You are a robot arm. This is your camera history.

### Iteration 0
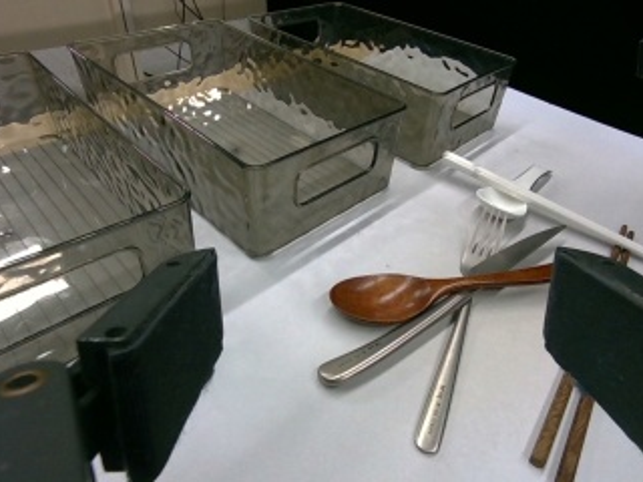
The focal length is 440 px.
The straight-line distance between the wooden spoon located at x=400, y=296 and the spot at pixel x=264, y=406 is one hundred two millimetres.
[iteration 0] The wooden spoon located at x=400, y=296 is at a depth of two hundred sixty-six millimetres.
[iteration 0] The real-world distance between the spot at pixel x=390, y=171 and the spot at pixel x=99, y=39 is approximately two hundred eighty-seven millimetres.

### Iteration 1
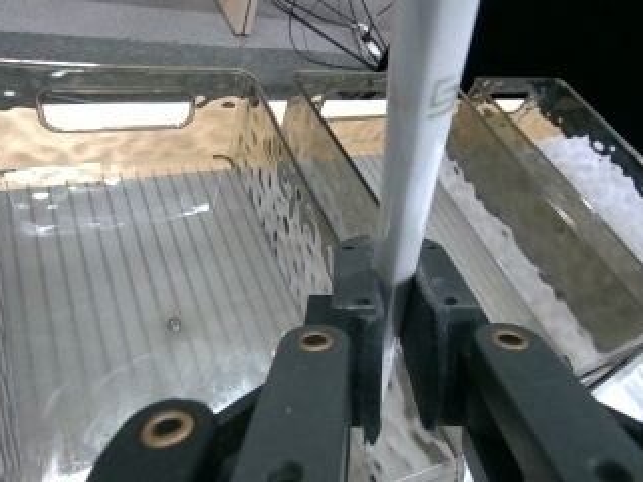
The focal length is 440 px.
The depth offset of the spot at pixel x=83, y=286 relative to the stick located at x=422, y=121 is one hundred eighty-four millimetres.

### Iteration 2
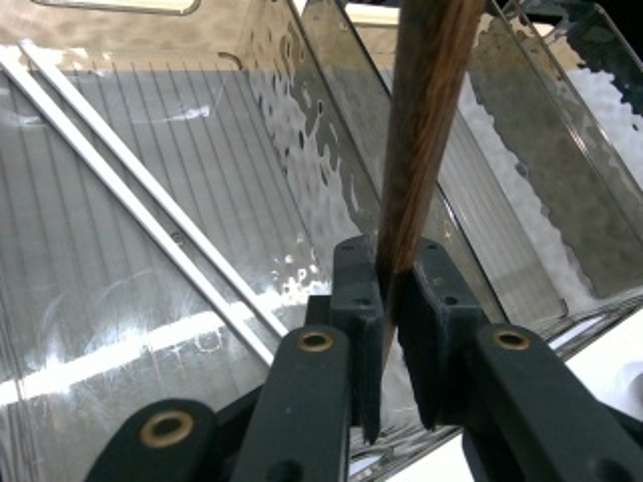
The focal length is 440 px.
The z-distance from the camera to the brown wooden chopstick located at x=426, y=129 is sixty-five millimetres.
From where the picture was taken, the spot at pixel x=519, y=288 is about three hundred sixteen millimetres away.

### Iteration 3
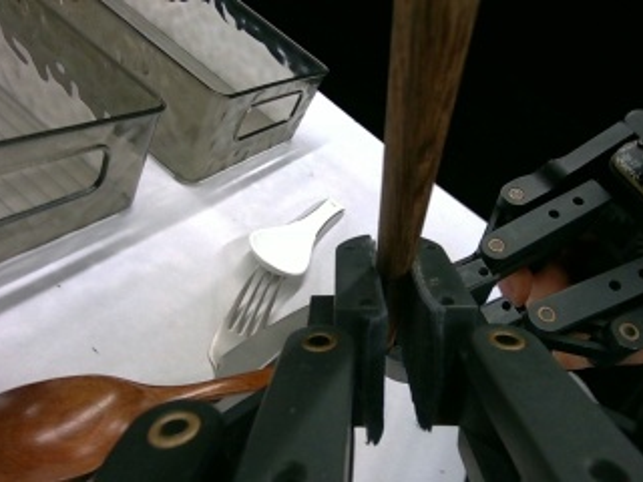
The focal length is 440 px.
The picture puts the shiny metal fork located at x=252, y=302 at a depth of two hundred seventy-two millimetres.

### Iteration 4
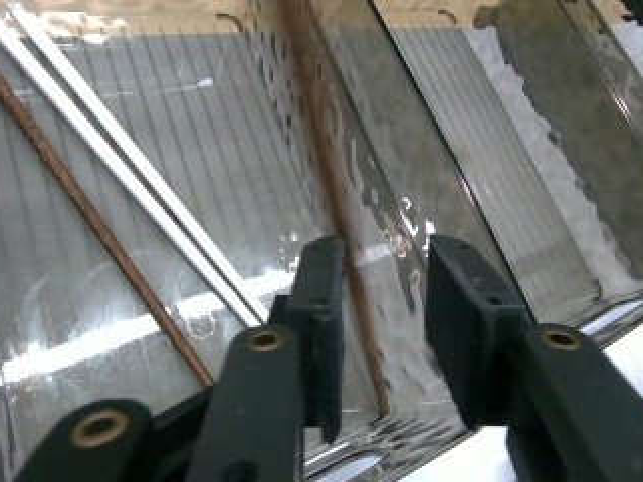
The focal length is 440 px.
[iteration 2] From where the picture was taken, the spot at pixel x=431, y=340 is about seventy-nine millimetres away.
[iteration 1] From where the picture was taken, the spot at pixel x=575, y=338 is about three hundred fourteen millimetres away.
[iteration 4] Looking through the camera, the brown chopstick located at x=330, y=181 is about two hundred nineteen millimetres away.
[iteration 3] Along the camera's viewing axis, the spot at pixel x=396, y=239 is eighty-four millimetres out.
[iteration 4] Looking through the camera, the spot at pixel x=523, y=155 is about three hundred twenty millimetres away.
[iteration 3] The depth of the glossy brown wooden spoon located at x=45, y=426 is one hundred sixty-six millimetres.
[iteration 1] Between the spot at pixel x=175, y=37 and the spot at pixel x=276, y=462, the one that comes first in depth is the spot at pixel x=276, y=462.
